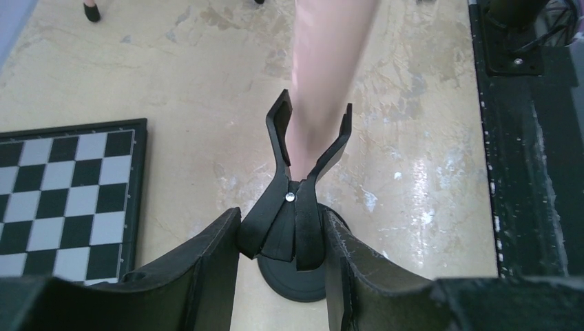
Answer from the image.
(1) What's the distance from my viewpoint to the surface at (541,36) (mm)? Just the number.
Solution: 405
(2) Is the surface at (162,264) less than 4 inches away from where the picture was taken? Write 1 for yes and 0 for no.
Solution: 1
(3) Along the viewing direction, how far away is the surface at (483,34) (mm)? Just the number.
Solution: 420
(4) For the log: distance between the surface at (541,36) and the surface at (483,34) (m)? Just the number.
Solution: 0.072
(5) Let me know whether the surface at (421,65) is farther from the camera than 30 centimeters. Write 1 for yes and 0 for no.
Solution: 1
